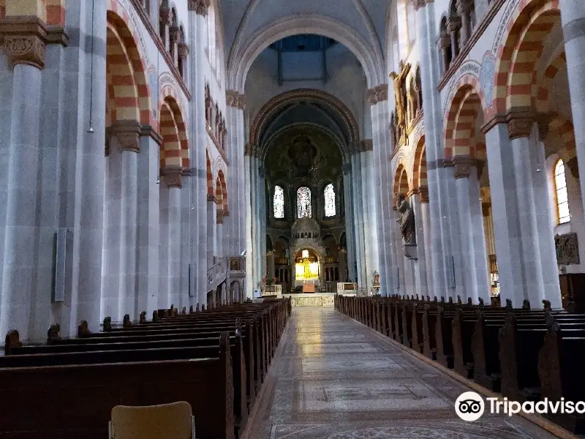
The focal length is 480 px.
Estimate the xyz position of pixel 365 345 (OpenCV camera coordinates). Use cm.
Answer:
(151, 263, 1007)

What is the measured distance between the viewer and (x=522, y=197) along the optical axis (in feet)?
37.4

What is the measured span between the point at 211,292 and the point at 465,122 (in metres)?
11.4

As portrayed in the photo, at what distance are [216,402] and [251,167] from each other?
104 feet

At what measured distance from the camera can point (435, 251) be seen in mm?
15873

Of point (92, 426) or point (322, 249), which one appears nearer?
point (92, 426)

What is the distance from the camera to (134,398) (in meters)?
3.61

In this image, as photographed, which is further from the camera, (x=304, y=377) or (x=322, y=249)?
(x=322, y=249)

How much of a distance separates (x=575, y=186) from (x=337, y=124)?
23.3m

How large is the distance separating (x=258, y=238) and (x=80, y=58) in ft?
97.0

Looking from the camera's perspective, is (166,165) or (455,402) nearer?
(455,402)

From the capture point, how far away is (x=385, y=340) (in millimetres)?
10924

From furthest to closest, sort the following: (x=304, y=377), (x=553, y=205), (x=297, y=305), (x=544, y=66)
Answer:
(x=297, y=305), (x=553, y=205), (x=544, y=66), (x=304, y=377)

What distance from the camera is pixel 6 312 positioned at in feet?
21.3

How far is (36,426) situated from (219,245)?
2042 cm

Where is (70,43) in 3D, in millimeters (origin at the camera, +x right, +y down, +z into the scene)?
(-3431, -2718, 7457)

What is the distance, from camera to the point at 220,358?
12.2 ft

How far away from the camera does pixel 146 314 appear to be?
36.9 ft

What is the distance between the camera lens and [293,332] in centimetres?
1362

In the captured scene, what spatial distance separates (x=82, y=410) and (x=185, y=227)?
37.5ft

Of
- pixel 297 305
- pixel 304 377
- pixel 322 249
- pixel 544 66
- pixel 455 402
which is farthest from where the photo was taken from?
pixel 322 249

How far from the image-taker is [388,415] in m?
4.71

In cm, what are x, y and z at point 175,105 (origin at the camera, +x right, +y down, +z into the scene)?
(-355, -344, 1461)
